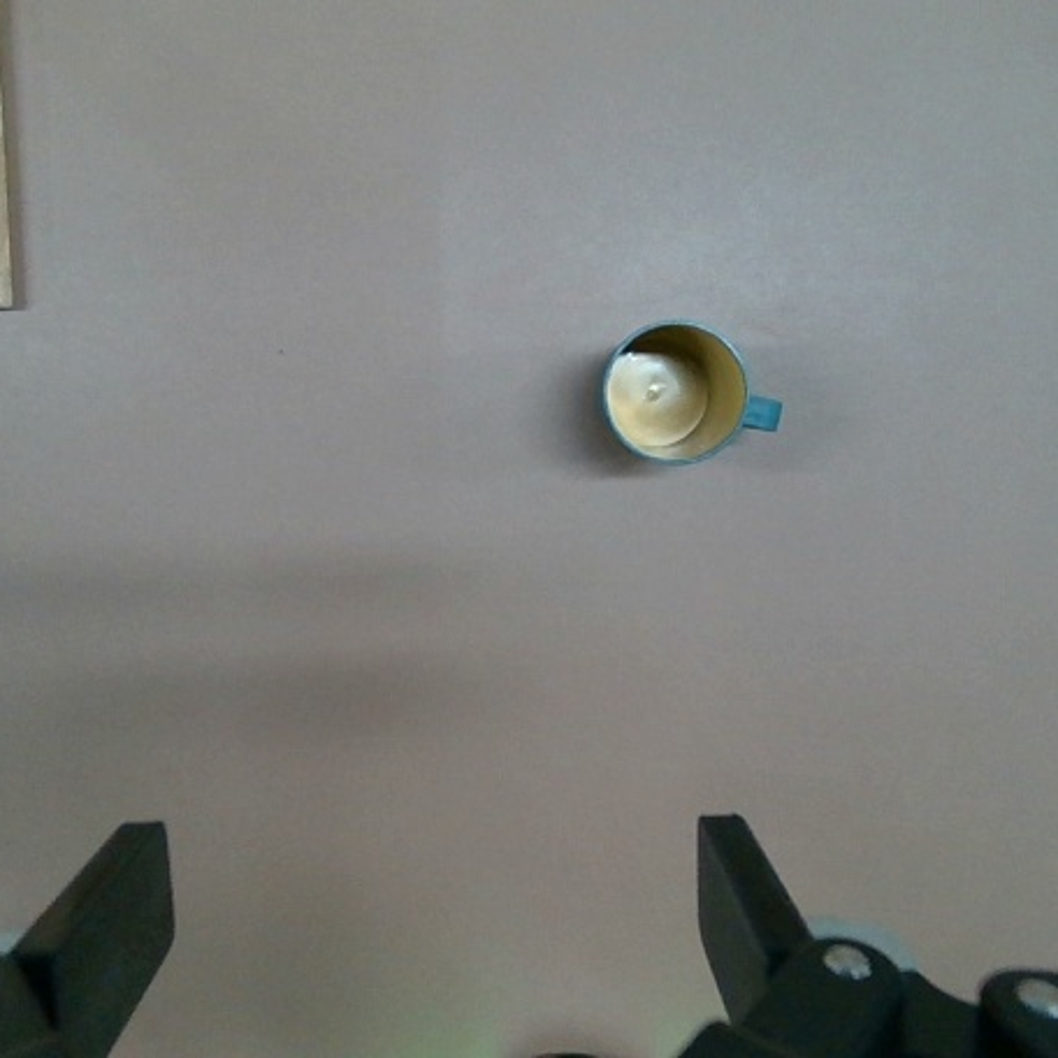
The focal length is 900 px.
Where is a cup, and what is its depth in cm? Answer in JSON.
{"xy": [674, 390], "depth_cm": 59.6}
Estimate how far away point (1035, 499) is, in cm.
59.5
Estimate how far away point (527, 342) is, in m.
0.60
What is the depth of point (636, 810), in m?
0.63
